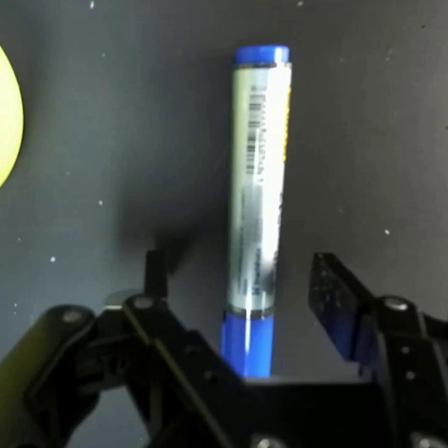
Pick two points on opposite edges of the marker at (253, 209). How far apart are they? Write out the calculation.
Real size: about 1.7 cm
Opposite edges: (230, 208), (280, 212)
Size in pixels = sqrt((280 - 230)^2 + (212 - 208)^2) = 50 px
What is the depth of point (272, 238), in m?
0.16
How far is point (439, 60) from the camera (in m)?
0.16
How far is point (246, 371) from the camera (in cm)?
17.2
